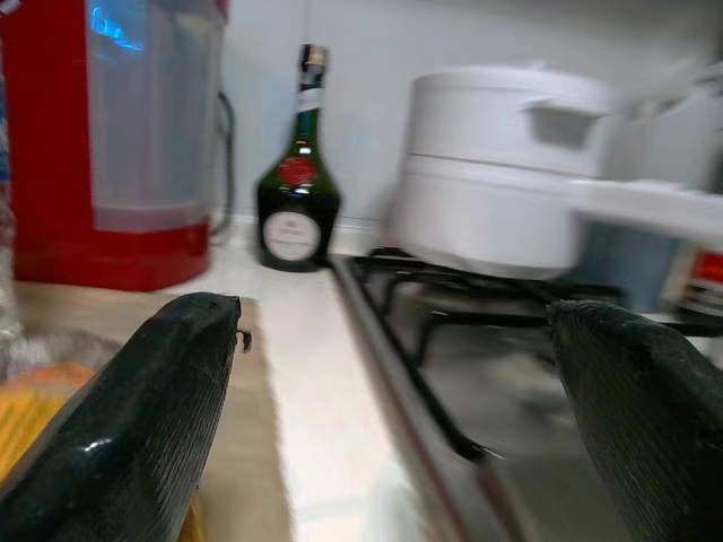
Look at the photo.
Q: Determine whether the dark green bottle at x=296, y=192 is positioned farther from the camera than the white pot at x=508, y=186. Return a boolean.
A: true
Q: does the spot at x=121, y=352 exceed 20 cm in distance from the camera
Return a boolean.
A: false
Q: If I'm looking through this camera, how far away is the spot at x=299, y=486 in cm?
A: 20.4 cm
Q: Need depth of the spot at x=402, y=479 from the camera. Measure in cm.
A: 21.3 cm
